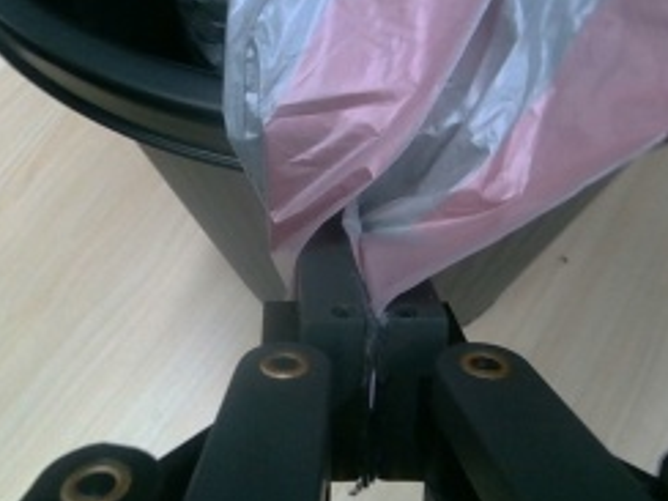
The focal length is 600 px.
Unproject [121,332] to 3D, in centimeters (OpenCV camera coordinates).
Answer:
(-13.3, 5.1, 36.5)

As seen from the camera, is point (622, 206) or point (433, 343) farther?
point (622, 206)

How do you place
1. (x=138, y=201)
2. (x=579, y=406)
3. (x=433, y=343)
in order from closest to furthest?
1. (x=433, y=343)
2. (x=579, y=406)
3. (x=138, y=201)

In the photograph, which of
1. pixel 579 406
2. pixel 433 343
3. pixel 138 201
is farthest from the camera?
pixel 138 201

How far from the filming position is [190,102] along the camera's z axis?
3.39 inches

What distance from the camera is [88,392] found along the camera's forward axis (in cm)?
35.2

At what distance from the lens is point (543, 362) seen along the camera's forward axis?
1.145 ft

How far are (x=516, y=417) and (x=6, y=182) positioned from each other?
432 millimetres

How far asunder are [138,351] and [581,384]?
259 millimetres

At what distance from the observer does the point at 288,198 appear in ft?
0.309

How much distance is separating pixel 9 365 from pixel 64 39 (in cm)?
31.4

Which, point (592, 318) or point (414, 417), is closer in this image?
point (414, 417)

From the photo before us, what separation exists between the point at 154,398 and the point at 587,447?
32.5 centimetres

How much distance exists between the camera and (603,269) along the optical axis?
1.204ft

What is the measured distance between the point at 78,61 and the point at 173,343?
277mm

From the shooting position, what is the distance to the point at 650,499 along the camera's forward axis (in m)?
0.054

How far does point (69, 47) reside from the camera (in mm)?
107

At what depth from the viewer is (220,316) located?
368mm

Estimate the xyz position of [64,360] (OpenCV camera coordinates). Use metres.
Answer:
(-0.168, 0.068, 0.359)

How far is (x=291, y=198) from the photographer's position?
0.094 metres

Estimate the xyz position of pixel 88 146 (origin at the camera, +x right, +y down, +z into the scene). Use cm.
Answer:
(-17.8, -7.6, 41.7)

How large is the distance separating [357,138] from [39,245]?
1.183ft
